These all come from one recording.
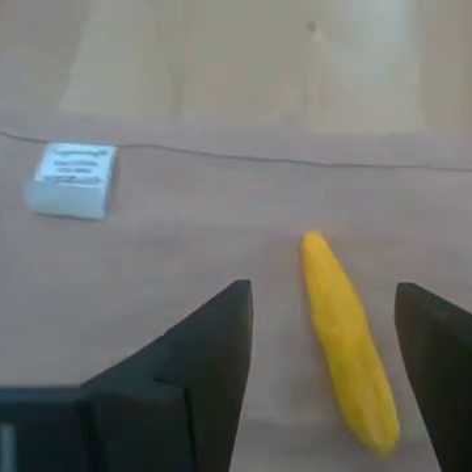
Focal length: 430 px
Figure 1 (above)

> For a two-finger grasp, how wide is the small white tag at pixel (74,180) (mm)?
~27 mm
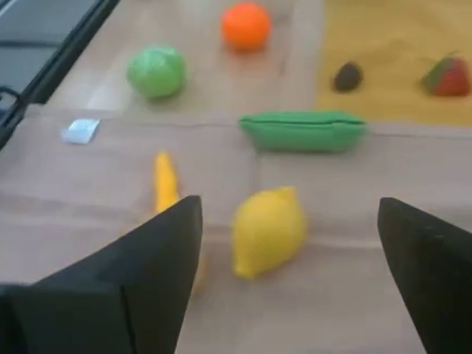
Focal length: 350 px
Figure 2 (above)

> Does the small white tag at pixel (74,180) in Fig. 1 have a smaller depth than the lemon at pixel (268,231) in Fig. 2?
yes
